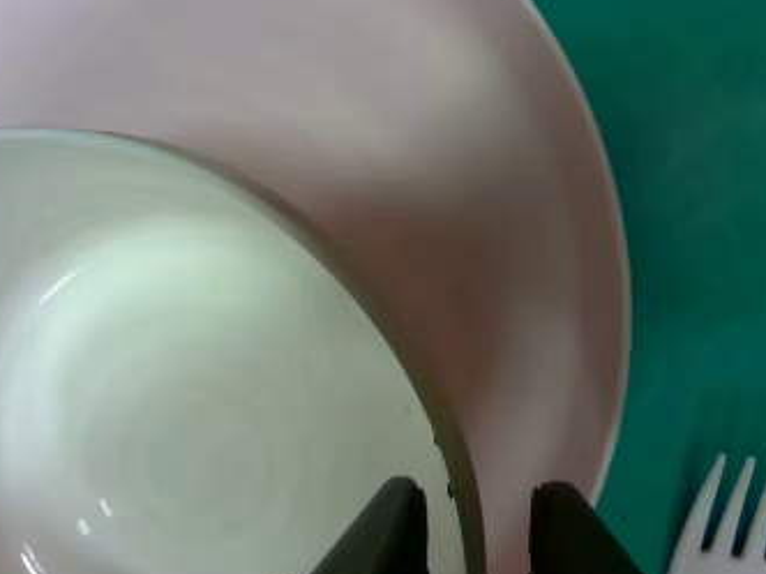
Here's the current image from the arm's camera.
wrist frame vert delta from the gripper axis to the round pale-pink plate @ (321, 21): up: 5.0 cm
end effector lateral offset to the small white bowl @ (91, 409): left: 7.5 cm
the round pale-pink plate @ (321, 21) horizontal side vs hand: left
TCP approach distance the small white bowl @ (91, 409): 4.7 cm
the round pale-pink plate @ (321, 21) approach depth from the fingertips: 7.8 cm
